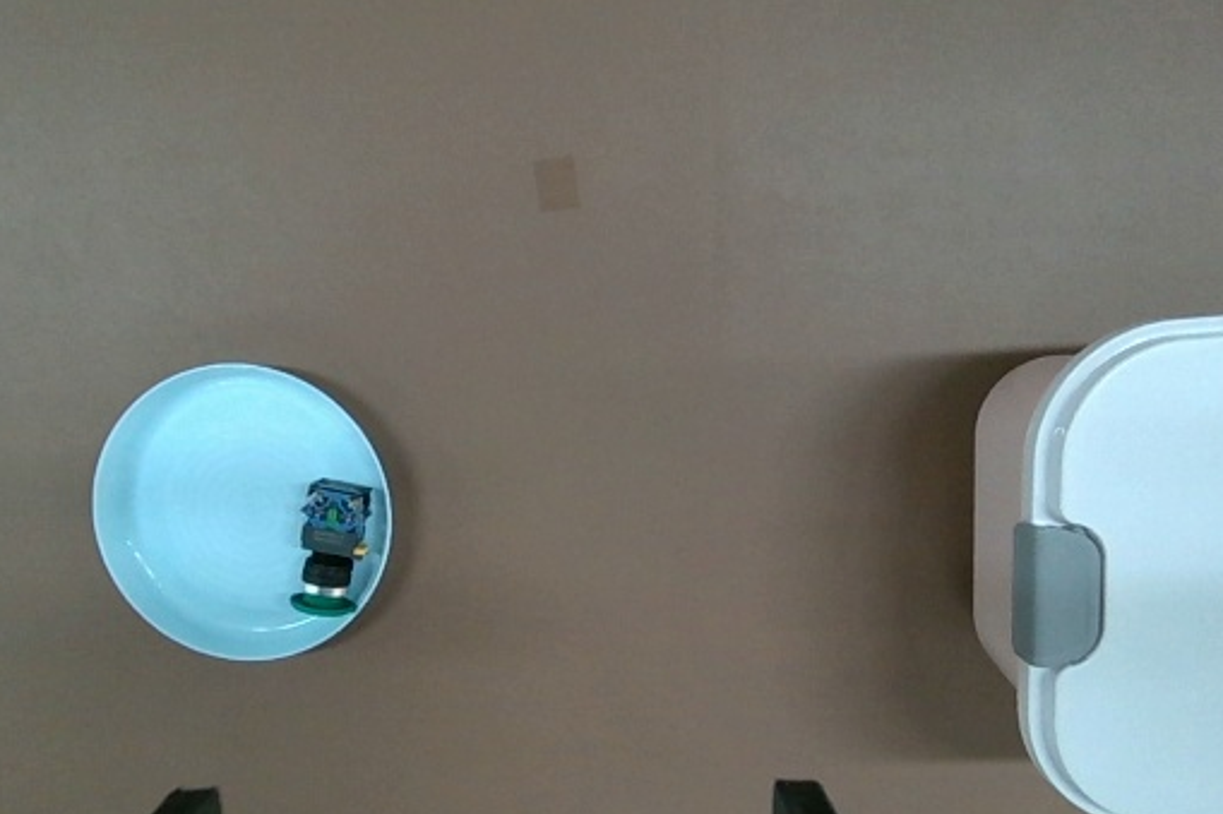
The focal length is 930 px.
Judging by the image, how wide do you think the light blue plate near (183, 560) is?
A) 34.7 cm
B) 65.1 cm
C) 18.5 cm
C)
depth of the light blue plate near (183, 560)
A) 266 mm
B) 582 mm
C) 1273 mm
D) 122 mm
B)
